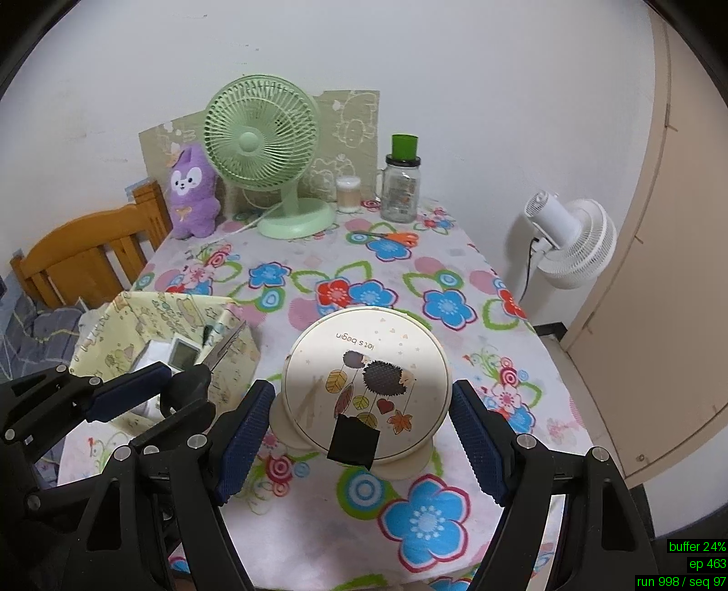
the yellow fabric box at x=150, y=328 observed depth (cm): 30.3
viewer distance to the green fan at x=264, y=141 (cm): 35.7
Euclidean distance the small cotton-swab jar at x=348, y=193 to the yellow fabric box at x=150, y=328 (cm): 47.4
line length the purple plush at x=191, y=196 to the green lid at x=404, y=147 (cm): 45.7
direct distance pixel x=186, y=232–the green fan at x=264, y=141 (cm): 32.5
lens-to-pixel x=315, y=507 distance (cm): 20.7
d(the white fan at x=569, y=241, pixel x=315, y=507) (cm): 79.4
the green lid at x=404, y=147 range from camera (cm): 46.8
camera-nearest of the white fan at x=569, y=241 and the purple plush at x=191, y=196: purple plush
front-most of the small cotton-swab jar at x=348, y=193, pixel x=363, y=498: pixel x=363, y=498
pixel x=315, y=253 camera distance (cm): 48.8
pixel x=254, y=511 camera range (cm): 19.8
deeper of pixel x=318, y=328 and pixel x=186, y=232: pixel x=186, y=232
